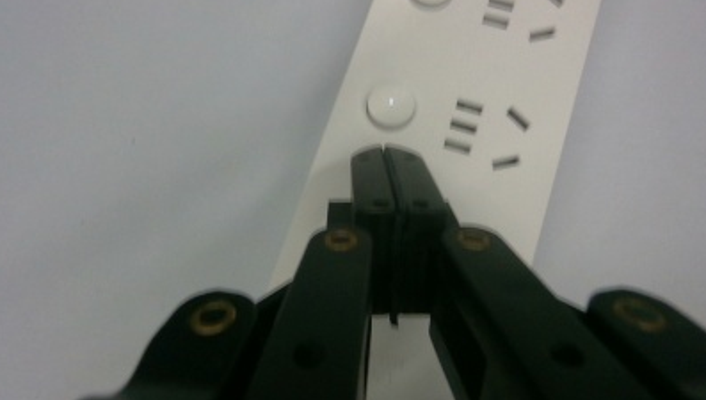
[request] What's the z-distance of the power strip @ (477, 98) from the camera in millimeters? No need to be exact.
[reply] 120
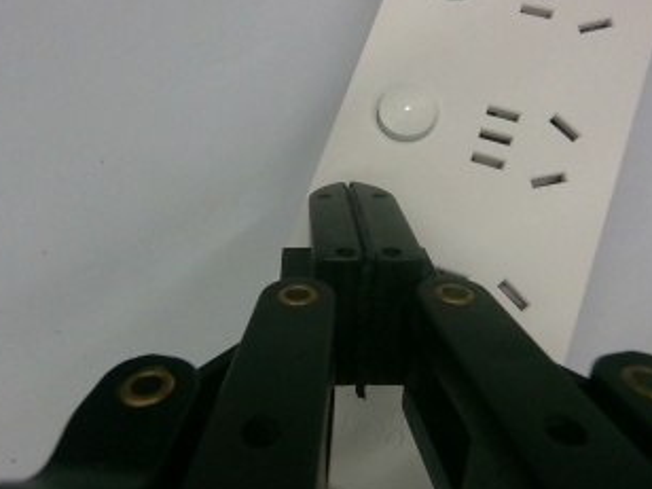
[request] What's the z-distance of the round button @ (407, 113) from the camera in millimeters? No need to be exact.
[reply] 120
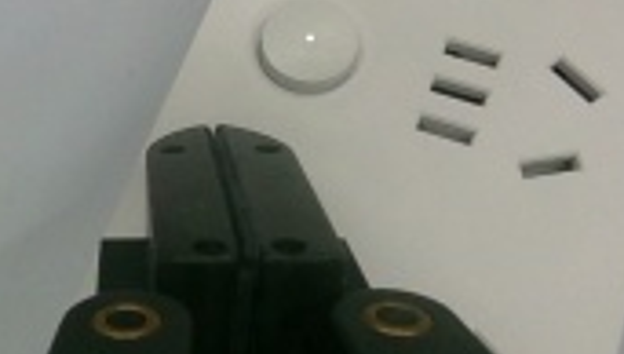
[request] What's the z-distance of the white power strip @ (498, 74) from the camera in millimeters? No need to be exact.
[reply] 126
